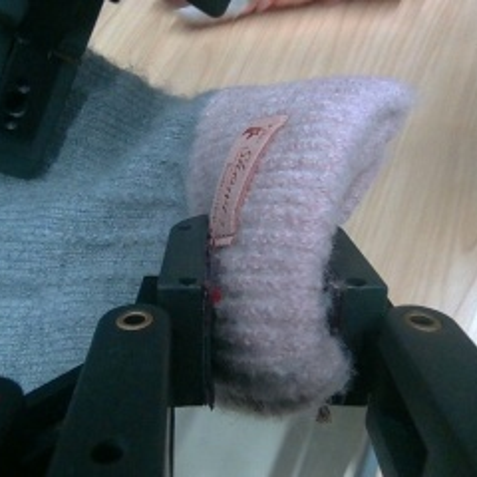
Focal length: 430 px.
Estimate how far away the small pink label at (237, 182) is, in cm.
10.1
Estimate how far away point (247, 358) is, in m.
0.083
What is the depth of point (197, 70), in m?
0.348
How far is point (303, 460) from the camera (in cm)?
21.0
